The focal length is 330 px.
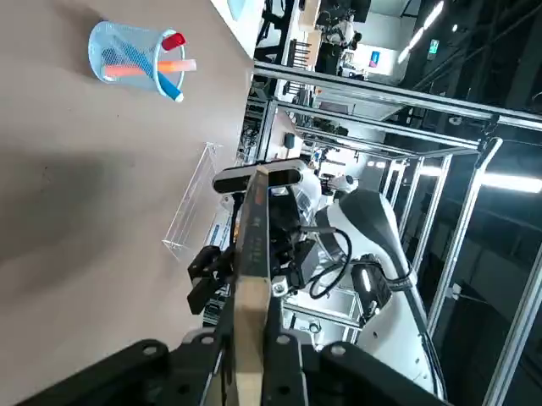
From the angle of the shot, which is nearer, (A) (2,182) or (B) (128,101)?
(A) (2,182)

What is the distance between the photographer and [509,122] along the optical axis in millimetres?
1034

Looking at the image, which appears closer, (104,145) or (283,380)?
(283,380)

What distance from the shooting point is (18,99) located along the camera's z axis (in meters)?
0.35

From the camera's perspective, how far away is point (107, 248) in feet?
1.92

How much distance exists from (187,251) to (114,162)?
493mm

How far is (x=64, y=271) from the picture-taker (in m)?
0.49

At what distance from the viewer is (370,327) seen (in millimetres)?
575

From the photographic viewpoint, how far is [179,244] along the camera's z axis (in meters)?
0.92

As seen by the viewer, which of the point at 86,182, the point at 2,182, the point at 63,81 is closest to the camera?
the point at 2,182

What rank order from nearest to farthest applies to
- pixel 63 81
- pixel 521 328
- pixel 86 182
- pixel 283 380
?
pixel 283 380, pixel 63 81, pixel 86 182, pixel 521 328

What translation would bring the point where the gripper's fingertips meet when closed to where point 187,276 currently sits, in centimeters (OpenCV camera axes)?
(-26.4, 16.9, 89.7)

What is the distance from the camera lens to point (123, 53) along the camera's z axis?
1.481ft

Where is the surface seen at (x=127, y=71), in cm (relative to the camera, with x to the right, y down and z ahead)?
(-20.6, -19.4, 46.3)

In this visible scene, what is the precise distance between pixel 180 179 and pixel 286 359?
2.537 feet

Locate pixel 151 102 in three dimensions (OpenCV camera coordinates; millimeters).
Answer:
(-226, -196, 610)

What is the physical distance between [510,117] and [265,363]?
1.24 meters

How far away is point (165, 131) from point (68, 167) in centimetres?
27.0

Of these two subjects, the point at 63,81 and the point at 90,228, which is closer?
the point at 63,81

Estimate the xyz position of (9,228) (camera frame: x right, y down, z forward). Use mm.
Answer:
(-308, 25, 381)

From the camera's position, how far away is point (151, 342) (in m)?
0.11

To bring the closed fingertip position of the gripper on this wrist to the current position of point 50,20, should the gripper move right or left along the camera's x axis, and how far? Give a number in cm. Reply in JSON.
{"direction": "left", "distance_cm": 24.4}

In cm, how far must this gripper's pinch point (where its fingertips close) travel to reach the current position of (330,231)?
32.8

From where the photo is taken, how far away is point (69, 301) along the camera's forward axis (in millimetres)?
513

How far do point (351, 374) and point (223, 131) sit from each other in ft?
3.37

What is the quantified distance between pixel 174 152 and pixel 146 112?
155 millimetres

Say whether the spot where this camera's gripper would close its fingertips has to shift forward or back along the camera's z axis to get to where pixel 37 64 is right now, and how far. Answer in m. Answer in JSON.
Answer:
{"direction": "forward", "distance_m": 0.211}
